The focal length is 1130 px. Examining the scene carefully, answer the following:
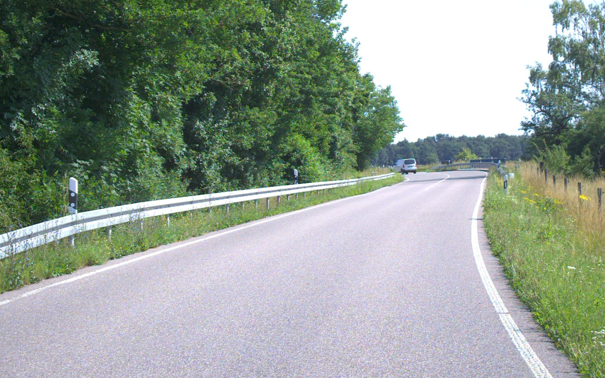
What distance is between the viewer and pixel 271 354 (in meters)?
8.92

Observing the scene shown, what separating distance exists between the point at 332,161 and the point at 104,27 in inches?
1505

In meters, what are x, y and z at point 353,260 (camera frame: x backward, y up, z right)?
(-17.31, -1.08, 0.78)

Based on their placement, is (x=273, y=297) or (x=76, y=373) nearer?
(x=76, y=373)

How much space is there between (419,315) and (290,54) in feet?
90.5

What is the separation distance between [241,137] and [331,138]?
2370cm

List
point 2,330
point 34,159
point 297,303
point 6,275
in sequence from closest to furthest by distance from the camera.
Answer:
point 2,330 < point 297,303 < point 6,275 < point 34,159

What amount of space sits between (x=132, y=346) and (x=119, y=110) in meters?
17.8

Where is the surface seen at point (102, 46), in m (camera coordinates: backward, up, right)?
(-25.12, 3.16, -4.45)

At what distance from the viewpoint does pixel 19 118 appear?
22362 mm

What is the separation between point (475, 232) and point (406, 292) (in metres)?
10.8

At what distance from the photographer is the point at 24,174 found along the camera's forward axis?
808 inches

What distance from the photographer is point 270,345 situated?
9377 millimetres

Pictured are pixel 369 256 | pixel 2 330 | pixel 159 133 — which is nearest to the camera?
pixel 2 330

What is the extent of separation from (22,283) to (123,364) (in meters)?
5.41

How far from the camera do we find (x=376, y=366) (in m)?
8.59

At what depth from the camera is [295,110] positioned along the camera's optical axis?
5321 centimetres

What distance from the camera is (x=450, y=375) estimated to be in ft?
26.6

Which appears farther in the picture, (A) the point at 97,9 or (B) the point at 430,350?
(A) the point at 97,9

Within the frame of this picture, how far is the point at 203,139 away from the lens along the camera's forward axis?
35511 mm

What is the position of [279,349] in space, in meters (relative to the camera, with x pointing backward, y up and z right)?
(-9.16, -1.29, -0.19)

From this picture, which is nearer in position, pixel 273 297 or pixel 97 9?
pixel 273 297

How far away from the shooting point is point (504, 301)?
12474 millimetres
